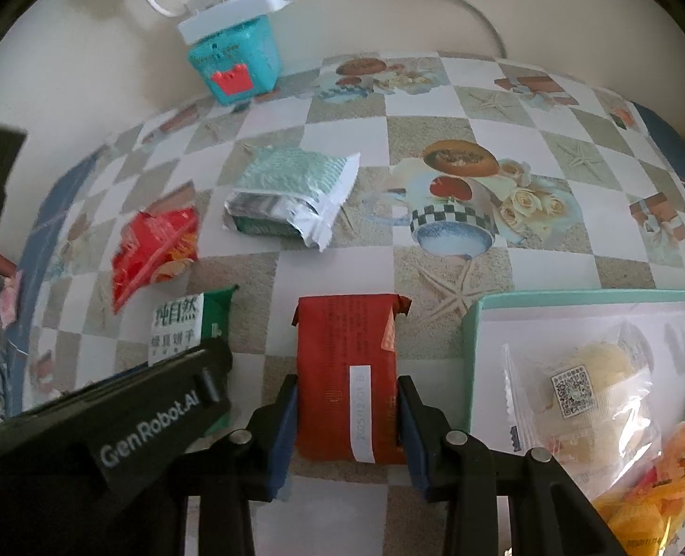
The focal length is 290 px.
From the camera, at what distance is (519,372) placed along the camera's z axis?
0.10 m

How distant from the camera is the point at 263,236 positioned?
6.97 inches

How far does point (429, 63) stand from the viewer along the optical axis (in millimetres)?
242

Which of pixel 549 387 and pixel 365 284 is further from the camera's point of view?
pixel 365 284

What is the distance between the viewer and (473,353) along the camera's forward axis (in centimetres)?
10.0

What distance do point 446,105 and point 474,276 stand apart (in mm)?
163

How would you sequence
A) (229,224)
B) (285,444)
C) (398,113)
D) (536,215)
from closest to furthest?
(285,444), (536,215), (229,224), (398,113)

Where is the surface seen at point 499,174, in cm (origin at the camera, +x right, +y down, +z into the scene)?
(10.5, -7.2, 16.7)

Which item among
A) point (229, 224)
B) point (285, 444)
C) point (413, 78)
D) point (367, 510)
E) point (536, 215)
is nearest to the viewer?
point (285, 444)

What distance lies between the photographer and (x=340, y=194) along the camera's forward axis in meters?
0.16

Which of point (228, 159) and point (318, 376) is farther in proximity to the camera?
point (228, 159)

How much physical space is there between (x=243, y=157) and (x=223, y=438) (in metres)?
0.21

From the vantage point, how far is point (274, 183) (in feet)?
0.51

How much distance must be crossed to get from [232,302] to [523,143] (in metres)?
0.24

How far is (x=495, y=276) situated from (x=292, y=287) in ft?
0.36

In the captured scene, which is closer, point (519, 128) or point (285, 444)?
point (285, 444)

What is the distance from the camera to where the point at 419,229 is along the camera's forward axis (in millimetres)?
159

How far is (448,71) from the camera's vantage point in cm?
23.2

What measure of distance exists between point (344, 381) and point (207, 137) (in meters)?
0.27

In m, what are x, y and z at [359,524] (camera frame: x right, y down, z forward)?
(0.008, 0.117, 0.101)

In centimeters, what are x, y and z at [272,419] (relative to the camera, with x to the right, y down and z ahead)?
(-2.3, 4.5, 8.3)

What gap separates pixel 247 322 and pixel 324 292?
47 millimetres

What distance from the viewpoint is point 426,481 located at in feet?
0.20
